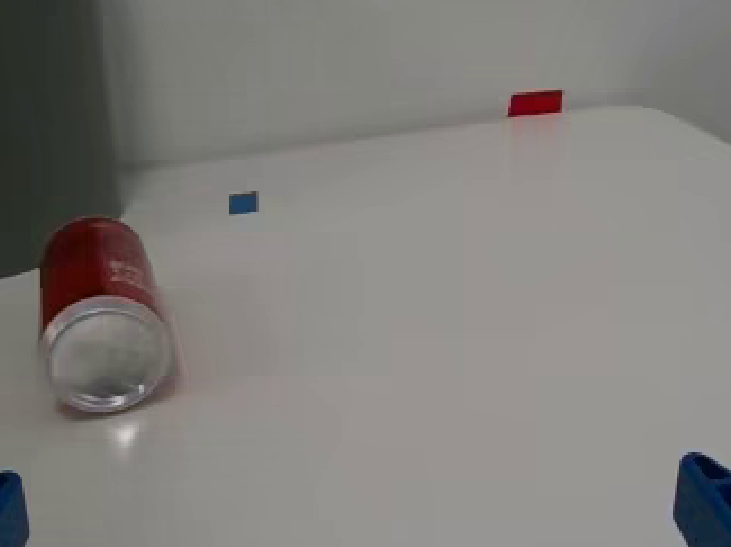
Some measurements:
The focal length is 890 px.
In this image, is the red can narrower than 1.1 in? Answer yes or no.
no

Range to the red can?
Around 13.7 in.

